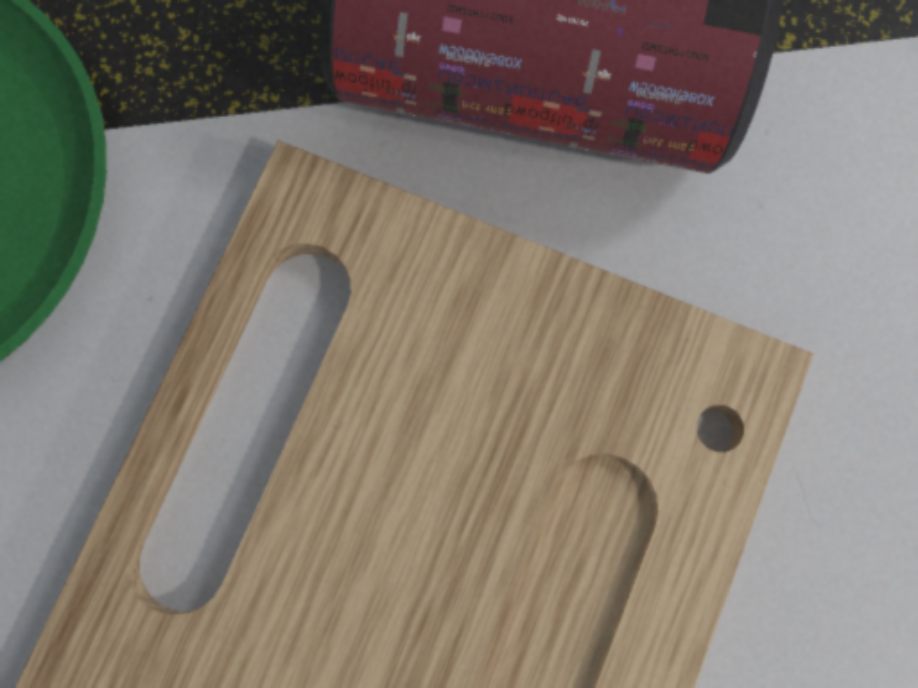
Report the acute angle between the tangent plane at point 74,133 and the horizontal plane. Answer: around 24 degrees
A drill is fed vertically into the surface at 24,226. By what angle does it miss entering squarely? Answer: around 0 degrees
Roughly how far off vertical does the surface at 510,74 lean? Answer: around 35 degrees
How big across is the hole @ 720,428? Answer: around 0.6 inches
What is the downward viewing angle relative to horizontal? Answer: around 79 degrees
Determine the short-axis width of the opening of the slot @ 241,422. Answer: around 1.1 inches
